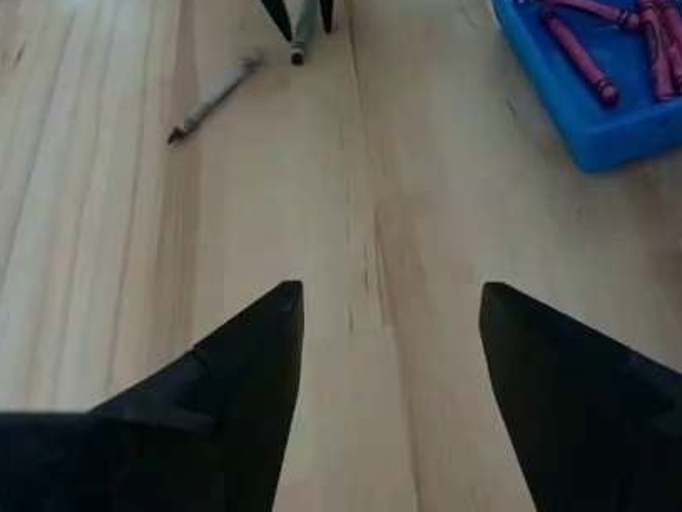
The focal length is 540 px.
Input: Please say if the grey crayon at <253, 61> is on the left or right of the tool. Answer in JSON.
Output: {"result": "left"}
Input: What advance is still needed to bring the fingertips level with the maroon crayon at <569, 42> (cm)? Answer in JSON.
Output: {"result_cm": 22.7}
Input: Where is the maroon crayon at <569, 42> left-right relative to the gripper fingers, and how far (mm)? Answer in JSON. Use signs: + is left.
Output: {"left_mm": -115}
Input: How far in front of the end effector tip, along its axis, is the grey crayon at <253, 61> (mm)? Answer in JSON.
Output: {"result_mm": 311}
